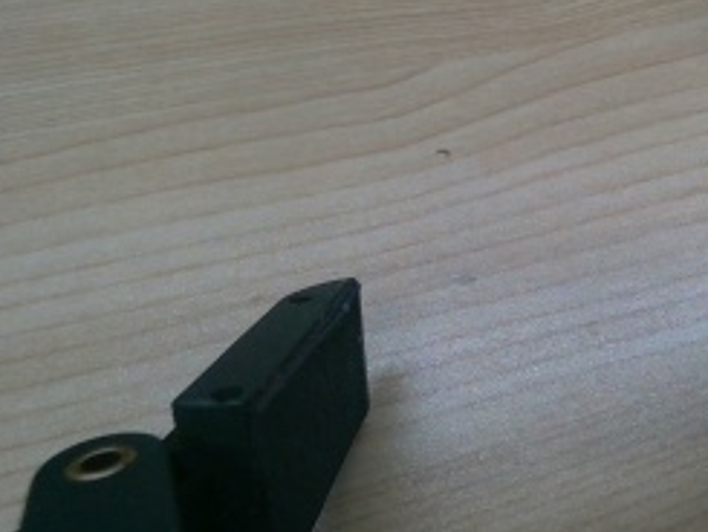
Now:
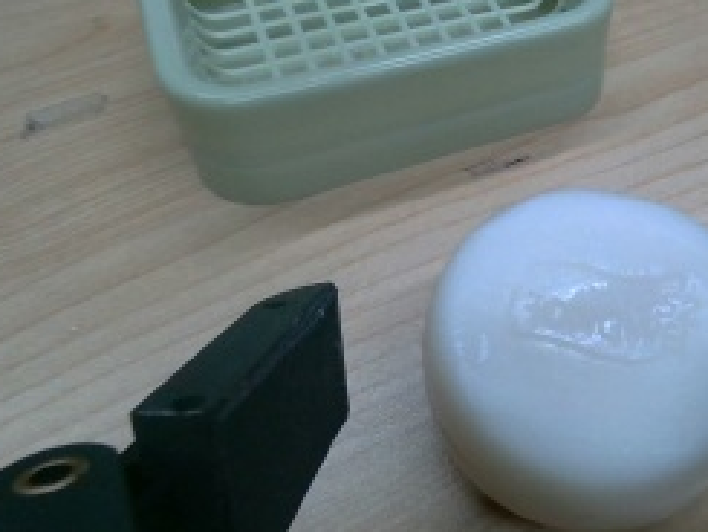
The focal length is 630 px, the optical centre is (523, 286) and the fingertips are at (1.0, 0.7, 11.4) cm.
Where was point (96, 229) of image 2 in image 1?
[612, 13]
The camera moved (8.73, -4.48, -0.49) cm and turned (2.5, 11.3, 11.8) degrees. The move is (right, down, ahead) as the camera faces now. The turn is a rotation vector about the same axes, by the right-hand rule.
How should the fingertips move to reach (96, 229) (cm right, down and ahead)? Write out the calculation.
In image 1: (612, 13)
Lens distortion: small
With the camera's turn undone = (612, 13) rotated by (-2.5, -11.3, -11.8) degrees = (434, 45)
Disparity in x = 434 - 96 = 338 px
Pixels from centre = 434 - 523 = -89 px
Depth = (focal length × move right - pixels from centre × move ahead) / disparity = (630 × 8.73 - (-89) × (-0.49)) / 338 = (5499.9 - 43.61) / 338 = 5456.29 / 338 = 16.1 cm
Right of the camera = (x - centre x) × depth / focal length = (96 - 523) × 16.1 / 630 = -10.9 cm
Down from the camera = (y - centre y) × depth / focal length = (229 - 286) × 16.1 / 630 = -1.5 cm
From the fingertips = (right, down, depth) - fingertips = (-10.9, -1.5, 16.1) - (1.0, 0.7, 11.4) = (-11.9, -2.2, 4.7) cm
Between the fingers? no
